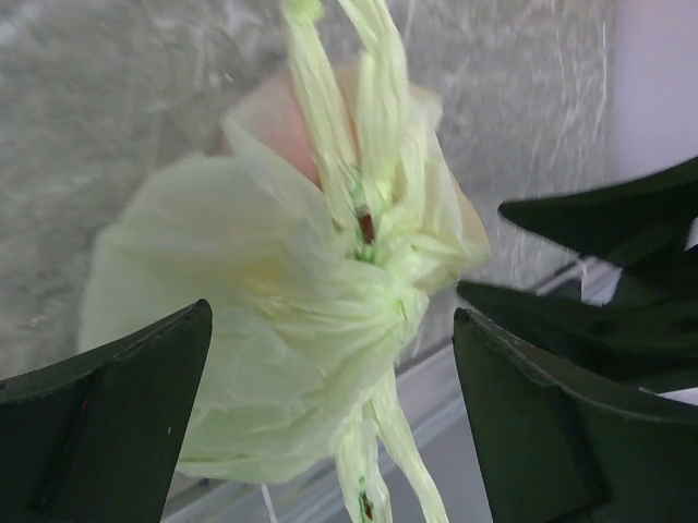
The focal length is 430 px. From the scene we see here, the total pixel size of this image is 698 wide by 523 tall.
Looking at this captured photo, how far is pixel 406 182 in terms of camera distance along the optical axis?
9.05 inches

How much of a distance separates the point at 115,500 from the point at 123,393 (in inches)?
0.88

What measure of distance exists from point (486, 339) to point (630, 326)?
0.086 metres

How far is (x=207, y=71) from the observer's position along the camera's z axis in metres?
0.253

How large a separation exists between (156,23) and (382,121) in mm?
140

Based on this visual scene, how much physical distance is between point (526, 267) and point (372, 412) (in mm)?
335

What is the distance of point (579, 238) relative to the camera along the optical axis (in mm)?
238

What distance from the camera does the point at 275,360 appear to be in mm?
213

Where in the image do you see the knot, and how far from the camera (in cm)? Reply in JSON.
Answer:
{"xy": [376, 274], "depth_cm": 23.5}

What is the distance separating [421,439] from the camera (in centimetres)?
42.9

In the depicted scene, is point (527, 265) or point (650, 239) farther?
point (527, 265)

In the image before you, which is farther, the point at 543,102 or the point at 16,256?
the point at 543,102

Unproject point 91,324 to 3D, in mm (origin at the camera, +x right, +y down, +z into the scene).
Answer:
(-113, 27, 187)

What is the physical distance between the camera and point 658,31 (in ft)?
1.989

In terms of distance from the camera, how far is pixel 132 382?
3.79 inches

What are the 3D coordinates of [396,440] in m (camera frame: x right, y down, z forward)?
(0.031, 0.112, 0.269)

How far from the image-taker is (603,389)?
0.258ft

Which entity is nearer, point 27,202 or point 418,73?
point 27,202
